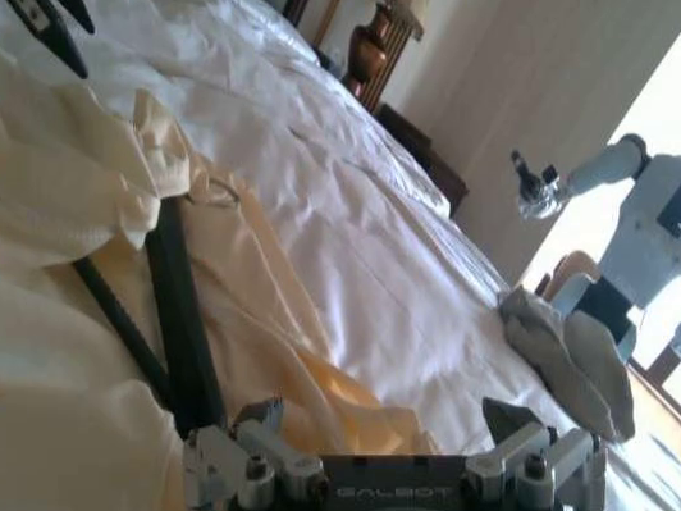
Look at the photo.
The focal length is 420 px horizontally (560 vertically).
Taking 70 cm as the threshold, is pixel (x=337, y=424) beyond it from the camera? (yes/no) No.
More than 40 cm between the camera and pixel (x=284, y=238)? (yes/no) Yes.
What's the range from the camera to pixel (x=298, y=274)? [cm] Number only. 49.5
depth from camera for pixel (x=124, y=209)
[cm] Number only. 32.1
